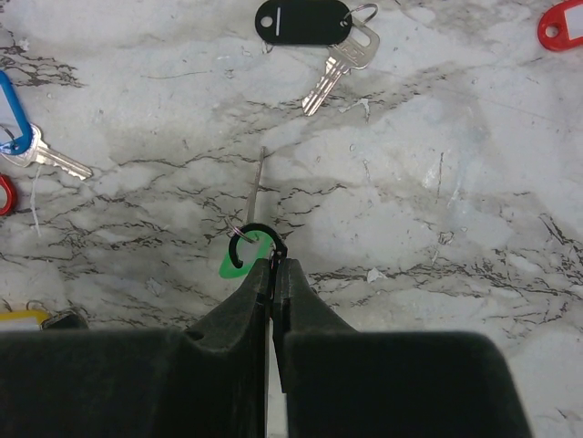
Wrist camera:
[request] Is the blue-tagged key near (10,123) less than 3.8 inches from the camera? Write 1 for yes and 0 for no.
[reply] 0
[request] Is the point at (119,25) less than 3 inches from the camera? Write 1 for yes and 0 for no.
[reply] 0
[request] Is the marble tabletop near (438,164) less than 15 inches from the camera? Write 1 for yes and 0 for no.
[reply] 1
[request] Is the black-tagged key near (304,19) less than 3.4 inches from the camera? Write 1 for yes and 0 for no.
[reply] 0
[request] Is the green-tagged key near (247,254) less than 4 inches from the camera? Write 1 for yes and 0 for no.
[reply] 0
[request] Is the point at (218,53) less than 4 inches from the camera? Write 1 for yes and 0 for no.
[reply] 0
